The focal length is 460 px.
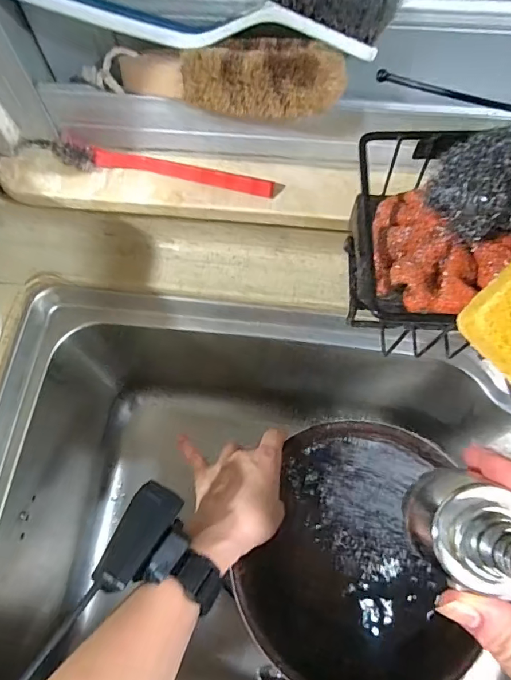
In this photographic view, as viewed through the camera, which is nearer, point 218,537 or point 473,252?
point 473,252

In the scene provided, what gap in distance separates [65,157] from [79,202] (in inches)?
1.72

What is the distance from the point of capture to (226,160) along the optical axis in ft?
1.199

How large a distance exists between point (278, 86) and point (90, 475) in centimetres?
44.4

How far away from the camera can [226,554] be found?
1.075 ft

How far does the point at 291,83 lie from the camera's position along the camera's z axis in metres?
0.277

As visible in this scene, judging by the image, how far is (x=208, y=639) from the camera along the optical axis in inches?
22.71

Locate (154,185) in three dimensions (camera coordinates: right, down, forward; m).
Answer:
(-0.079, -0.121, 0.358)

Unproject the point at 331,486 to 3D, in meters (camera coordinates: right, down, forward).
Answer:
(0.078, 0.149, 0.465)

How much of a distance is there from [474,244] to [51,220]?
37.6cm

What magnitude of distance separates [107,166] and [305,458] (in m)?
0.329

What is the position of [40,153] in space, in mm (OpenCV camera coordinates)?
(-174, -151, 371)

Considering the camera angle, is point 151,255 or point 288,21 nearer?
point 288,21

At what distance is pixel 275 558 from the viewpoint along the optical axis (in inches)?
17.77

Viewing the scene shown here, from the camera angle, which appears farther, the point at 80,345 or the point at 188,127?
the point at 80,345

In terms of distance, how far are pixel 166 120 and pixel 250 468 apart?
0.281 metres

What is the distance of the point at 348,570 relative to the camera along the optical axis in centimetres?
43.8

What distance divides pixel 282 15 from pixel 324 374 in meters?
0.341

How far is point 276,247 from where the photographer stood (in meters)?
0.427

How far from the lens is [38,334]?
0.434 m

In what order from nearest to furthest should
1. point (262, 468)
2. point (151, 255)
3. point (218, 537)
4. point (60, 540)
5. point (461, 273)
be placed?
point (461, 273), point (218, 537), point (262, 468), point (151, 255), point (60, 540)

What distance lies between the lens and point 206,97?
296 millimetres

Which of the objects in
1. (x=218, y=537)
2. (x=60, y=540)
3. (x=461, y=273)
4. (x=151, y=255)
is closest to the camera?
(x=461, y=273)
